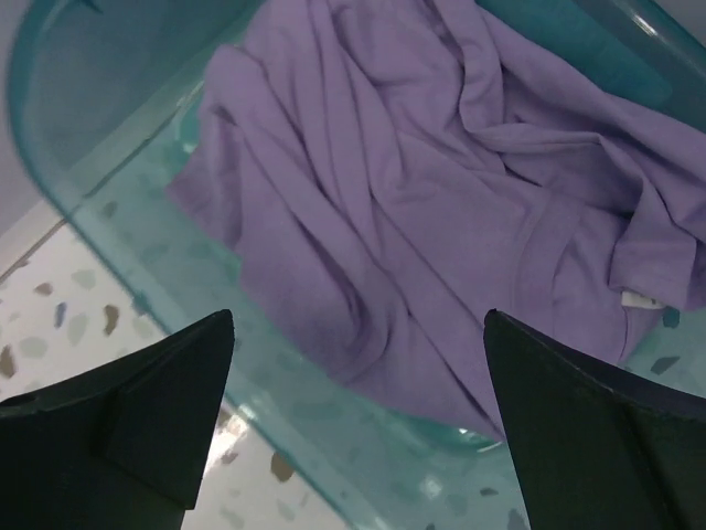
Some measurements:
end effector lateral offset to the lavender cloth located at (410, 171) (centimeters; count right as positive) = +2.9
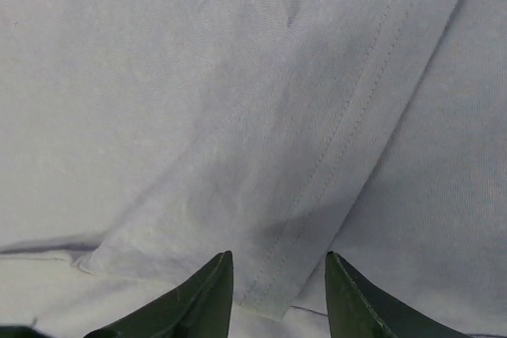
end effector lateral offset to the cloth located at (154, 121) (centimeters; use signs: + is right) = -5.4
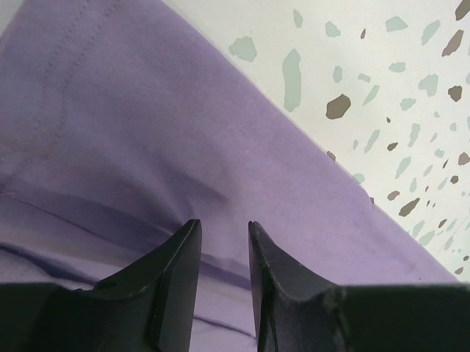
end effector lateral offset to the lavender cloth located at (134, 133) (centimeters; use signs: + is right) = -3.9
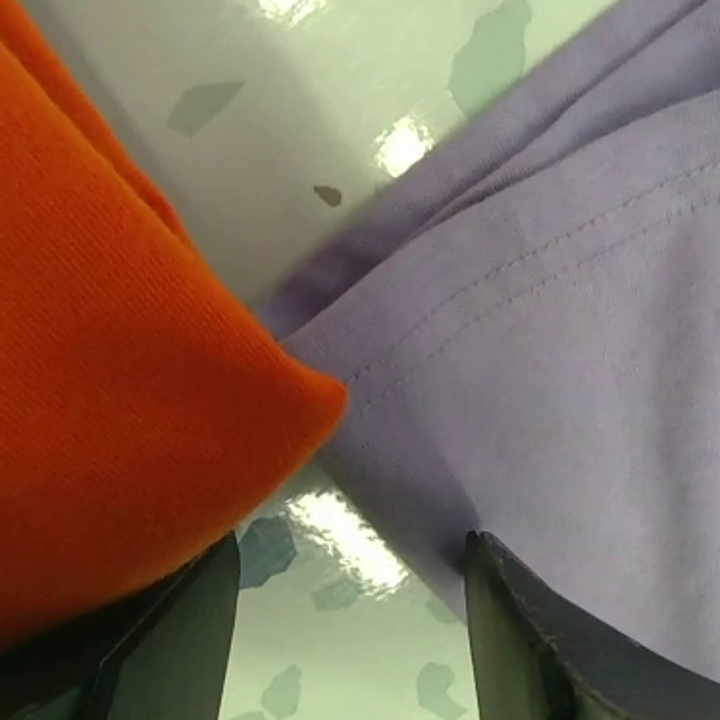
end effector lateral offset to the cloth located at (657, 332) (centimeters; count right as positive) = +6.2
